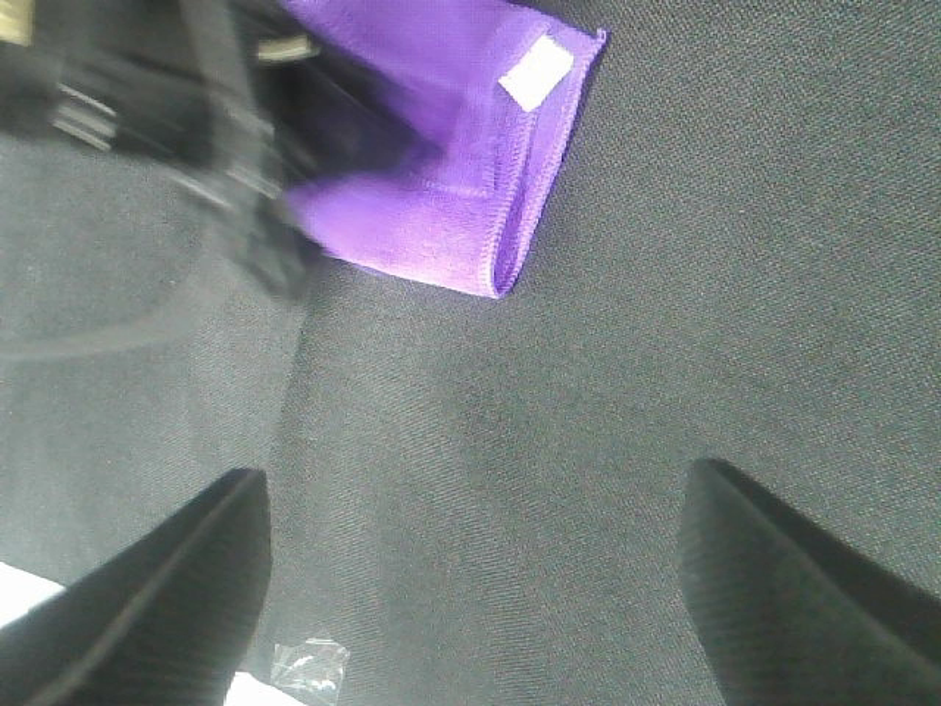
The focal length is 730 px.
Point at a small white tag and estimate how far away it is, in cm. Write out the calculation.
Pixel: (547, 62)
Edge pixels: (514, 98), (563, 47)
Span in the image = √((563 - 514)² + (98 - 47)²) = 71 px
Actual span ≈ 2.8 cm
Distance from the camera = focal length · actual span / span in the image = 730 · 2.8 / 71 = 28.8 cm
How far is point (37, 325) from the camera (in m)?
0.442
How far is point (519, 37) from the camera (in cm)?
30.4
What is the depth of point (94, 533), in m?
0.445
